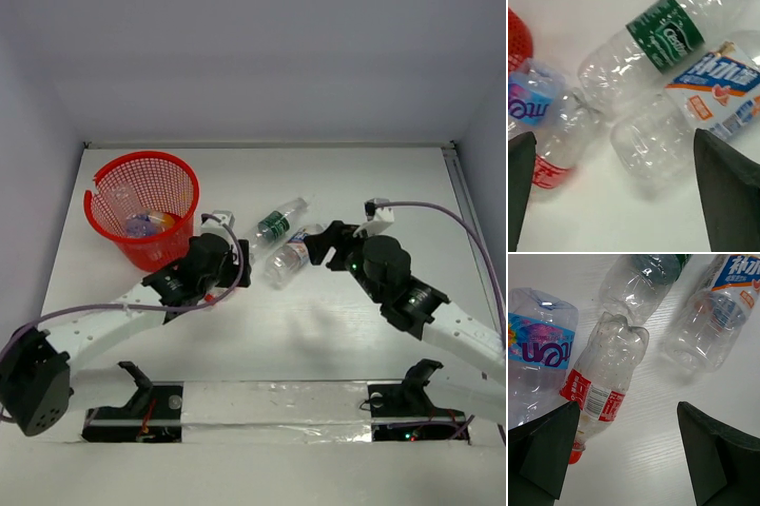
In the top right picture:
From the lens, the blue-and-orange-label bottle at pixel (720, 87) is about two hundred eighty-five millimetres away.
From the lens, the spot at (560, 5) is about five hundred one millimetres away.
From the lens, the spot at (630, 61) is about three hundred fifty-two millimetres away.
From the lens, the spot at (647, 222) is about three hundred fifty millimetres away.
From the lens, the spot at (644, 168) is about three hundred nine millimetres away.
